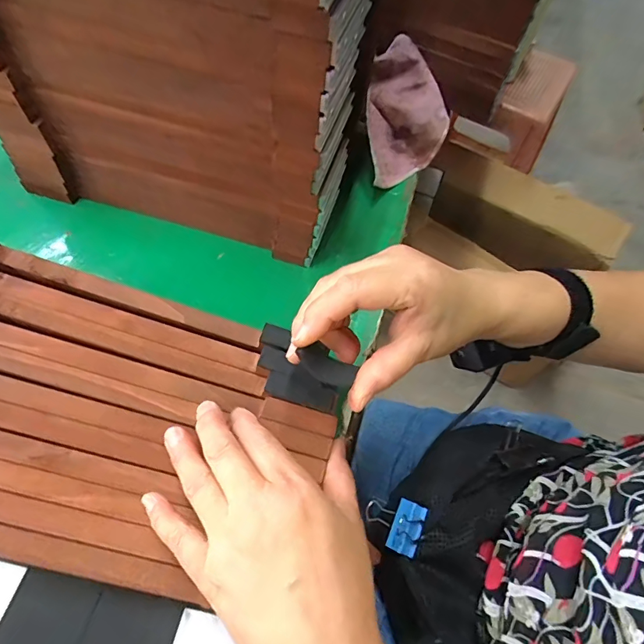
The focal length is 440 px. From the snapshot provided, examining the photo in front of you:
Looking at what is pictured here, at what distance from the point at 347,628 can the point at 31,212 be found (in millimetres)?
453

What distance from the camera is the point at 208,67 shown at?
0.942ft

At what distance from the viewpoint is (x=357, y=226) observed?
1.524 ft

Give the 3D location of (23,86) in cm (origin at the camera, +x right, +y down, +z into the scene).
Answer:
(-24.0, -18.9, 34.6)

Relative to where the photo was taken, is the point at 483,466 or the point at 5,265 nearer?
the point at 5,265

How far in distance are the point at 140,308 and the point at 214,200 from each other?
128mm

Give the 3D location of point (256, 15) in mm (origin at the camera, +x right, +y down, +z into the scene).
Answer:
(-37, -173, 245)

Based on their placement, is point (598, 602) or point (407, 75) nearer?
point (598, 602)

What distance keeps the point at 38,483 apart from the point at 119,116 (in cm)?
27.6

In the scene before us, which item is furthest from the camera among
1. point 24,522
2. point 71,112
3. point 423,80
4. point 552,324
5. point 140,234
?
point 423,80

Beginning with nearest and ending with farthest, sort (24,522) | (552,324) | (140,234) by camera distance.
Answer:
(24,522) < (552,324) < (140,234)

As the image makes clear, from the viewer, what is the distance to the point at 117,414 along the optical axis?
0.288m

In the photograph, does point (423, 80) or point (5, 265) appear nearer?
point (5, 265)

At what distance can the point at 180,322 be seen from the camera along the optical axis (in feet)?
1.076

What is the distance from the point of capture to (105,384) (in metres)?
0.296

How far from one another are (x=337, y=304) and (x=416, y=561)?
0.799 ft

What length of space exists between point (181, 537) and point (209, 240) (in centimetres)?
27.4

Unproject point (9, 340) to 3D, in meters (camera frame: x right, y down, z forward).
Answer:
(-0.215, 0.013, 0.298)

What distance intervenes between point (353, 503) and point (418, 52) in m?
0.489

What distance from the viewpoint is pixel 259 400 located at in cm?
30.8

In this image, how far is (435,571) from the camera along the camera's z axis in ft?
1.155

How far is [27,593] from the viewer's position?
0.261 meters

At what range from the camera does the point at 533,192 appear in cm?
95.8
